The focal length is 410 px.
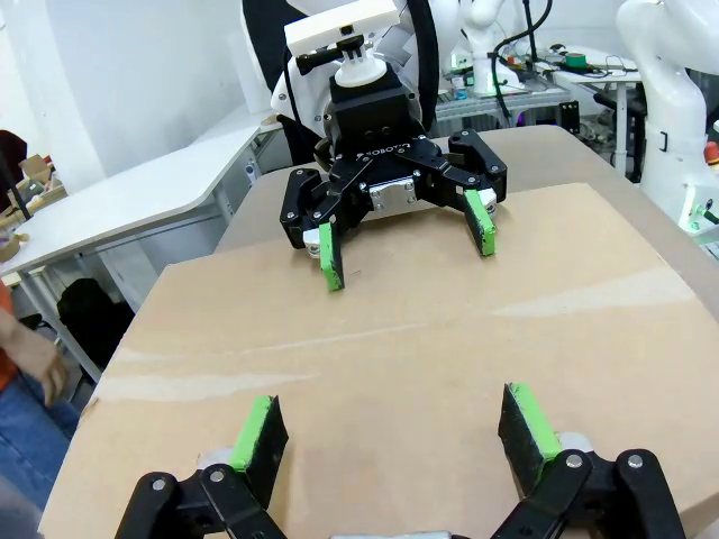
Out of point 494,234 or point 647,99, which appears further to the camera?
point 647,99

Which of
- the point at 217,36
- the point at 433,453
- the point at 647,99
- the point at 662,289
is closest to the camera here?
the point at 433,453

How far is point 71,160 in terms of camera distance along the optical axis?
139.4 cm

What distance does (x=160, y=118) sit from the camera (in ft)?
5.822

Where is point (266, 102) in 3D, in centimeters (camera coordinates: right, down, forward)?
(-42.6, -79.5, 172.9)

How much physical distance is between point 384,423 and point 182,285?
203mm

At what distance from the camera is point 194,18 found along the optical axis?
2034 millimetres

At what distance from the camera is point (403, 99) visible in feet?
0.833

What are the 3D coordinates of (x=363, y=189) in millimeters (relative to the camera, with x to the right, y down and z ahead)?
(3, -58, 269)

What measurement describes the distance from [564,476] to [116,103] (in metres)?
1.965

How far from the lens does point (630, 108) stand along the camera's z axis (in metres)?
1.435

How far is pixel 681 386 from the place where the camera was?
121 mm

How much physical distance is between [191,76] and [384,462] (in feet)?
8.113

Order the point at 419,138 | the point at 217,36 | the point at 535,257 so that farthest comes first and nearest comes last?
the point at 217,36 → the point at 419,138 → the point at 535,257

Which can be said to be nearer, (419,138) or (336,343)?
(336,343)

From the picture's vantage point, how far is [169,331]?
0.772ft

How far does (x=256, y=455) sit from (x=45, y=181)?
2507mm

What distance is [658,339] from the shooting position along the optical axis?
14.2 centimetres

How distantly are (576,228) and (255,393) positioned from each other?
0.685 ft

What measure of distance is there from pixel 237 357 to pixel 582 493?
0.562 feet

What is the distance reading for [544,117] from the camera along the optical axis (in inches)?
70.87

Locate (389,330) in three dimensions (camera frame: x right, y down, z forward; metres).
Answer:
(0.015, 0.027, 0.201)

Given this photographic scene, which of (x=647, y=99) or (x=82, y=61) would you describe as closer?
(x=647, y=99)
